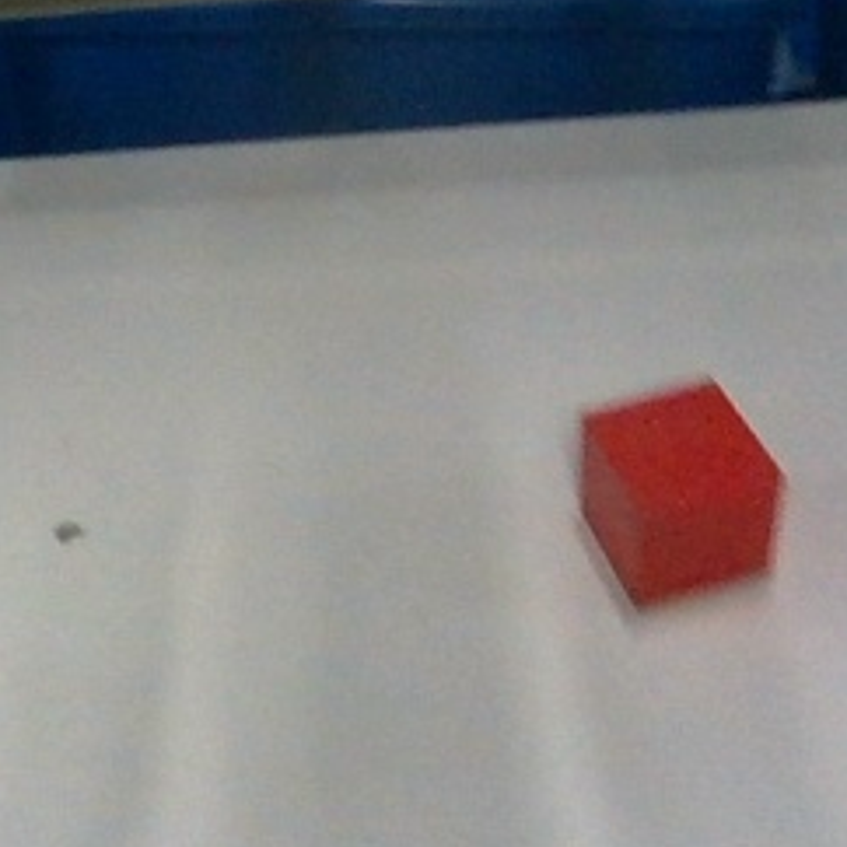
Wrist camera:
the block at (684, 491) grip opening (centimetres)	4.9
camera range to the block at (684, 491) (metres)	0.319
